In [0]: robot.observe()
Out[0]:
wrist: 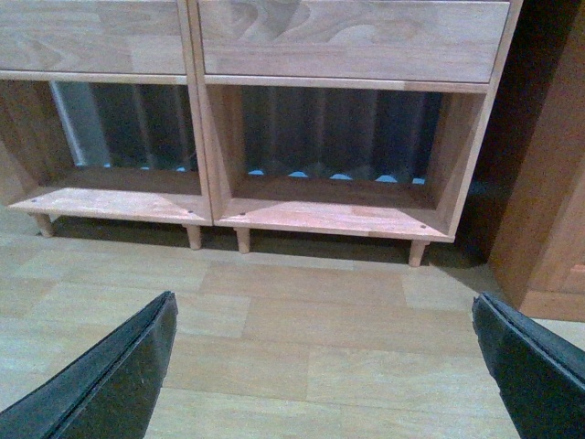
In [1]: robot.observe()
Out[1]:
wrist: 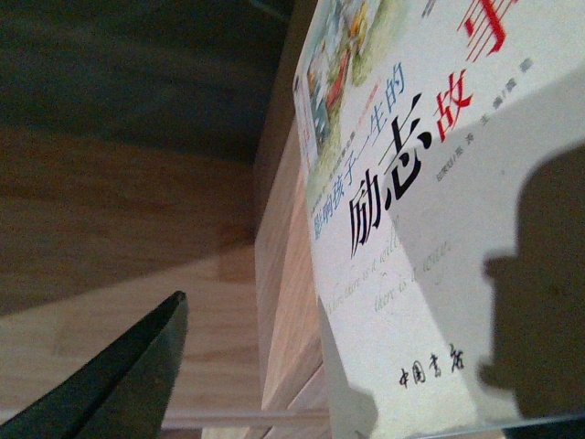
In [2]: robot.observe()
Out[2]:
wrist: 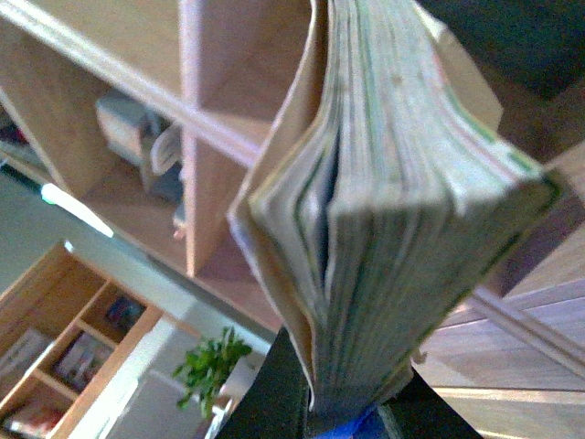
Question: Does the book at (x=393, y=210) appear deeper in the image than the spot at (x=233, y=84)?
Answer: no

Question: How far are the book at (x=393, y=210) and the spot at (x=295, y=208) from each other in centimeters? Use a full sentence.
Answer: The 3D distance between the book at (x=393, y=210) and the spot at (x=295, y=208) comes to 1.6 centimeters.

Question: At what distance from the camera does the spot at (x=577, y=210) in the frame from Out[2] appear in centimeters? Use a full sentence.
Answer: The spot at (x=577, y=210) in the frame from Out[2] is at a depth of 30.9 centimeters.

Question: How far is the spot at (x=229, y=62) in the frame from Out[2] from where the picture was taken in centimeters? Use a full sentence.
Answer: The range from the camera to the spot at (x=229, y=62) in the frame from Out[2] is 37.6 centimeters.

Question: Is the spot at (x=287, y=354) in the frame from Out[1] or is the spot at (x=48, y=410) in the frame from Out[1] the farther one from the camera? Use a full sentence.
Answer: Between the spot at (x=287, y=354) in the frame from Out[1] and the spot at (x=48, y=410) in the frame from Out[1], the one lying at greater depth is the spot at (x=287, y=354) in the frame from Out[1].

